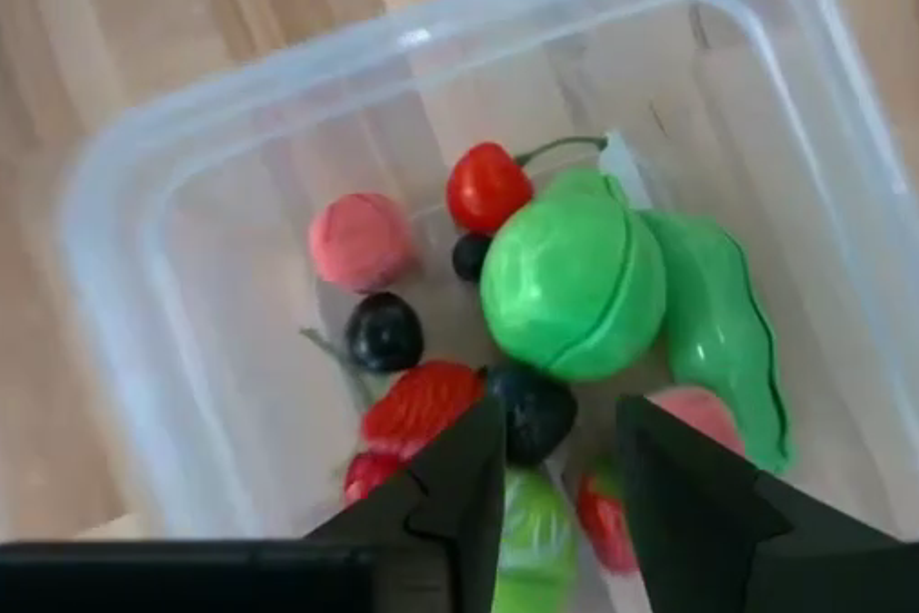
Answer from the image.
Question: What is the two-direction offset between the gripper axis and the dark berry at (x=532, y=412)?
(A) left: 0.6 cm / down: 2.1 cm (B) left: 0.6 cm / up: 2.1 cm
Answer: (A) left: 0.6 cm / down: 2.1 cm

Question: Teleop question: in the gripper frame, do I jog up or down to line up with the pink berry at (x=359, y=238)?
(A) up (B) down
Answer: (A) up

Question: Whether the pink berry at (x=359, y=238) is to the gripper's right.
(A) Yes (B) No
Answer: (B) No

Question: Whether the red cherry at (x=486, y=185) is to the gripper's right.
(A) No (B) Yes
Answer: (A) No

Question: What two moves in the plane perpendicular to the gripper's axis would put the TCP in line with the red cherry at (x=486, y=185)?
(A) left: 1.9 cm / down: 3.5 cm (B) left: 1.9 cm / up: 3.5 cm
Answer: (B) left: 1.9 cm / up: 3.5 cm

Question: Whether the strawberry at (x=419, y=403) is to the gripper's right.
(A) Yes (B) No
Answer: (B) No

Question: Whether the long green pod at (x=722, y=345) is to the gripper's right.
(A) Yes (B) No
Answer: (A) Yes

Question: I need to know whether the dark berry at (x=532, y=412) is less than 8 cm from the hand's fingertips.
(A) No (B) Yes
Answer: (B) Yes

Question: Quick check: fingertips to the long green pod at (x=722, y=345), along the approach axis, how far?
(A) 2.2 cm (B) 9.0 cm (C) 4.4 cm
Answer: (C) 4.4 cm

